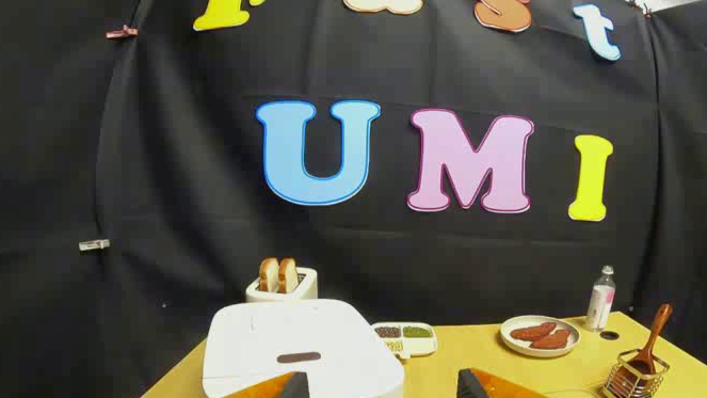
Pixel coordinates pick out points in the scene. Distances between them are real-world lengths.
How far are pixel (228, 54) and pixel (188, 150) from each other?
Just about 33.4 cm.

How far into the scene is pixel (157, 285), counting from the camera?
86.8 cm or so.

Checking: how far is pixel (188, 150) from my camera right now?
It's 86.9 cm away.

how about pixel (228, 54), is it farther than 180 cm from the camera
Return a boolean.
False

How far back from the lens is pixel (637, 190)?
84.2 cm or so.

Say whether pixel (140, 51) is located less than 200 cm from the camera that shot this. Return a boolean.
True

